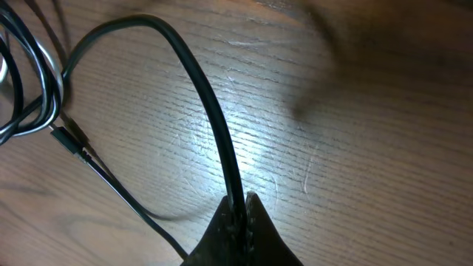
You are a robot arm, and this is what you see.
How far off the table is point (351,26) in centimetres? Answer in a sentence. Point (351,26) is 0.0 centimeters above the table.
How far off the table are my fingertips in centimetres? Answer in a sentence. To bring its tips level with the table, the hand must descend 4.8 centimeters.
